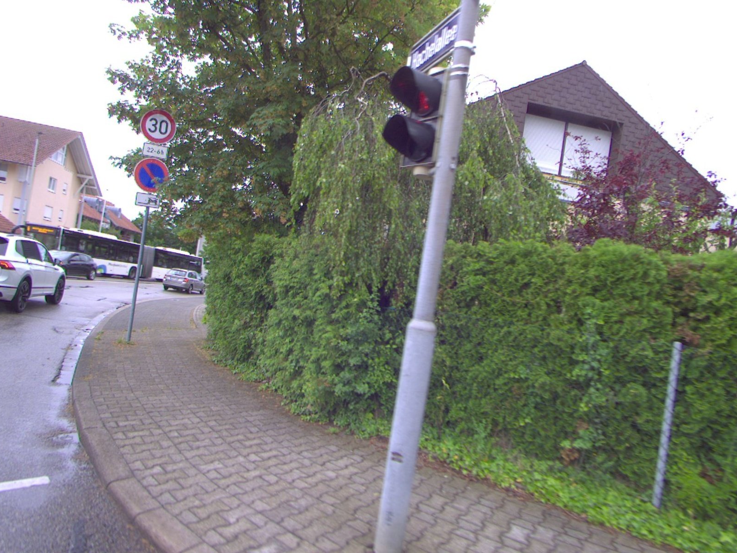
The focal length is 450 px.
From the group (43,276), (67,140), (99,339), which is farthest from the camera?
(67,140)

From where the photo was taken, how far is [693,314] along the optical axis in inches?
139

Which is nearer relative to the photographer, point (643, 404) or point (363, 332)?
point (643, 404)

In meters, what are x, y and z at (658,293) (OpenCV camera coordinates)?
(2.29, 0.13, 3.56)

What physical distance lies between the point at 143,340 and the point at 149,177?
3.00 metres

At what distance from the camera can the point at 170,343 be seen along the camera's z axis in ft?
28.3

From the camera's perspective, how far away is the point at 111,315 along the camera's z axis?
12.7 metres

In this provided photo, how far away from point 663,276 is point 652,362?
0.65 m

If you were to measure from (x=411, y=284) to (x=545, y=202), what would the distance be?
1.75 meters

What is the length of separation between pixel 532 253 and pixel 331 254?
196cm

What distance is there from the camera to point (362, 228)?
15.3ft

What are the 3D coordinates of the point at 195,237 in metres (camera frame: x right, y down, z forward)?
(-3.97, -0.87, 10.49)

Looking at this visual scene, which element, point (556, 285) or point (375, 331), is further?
point (375, 331)

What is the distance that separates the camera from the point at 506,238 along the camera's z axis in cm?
502

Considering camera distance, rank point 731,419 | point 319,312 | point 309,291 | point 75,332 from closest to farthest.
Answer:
point 731,419 < point 319,312 < point 309,291 < point 75,332

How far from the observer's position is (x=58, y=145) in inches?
1777

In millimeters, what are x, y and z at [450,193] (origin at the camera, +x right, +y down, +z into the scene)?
(452, -438, 2508)

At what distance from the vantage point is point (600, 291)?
3770 mm

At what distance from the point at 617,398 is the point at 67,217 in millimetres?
59678

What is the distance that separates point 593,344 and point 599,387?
326 millimetres

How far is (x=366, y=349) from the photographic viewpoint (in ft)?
14.3

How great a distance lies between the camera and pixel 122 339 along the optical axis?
866 centimetres

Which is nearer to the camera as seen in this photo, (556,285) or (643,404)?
(643,404)
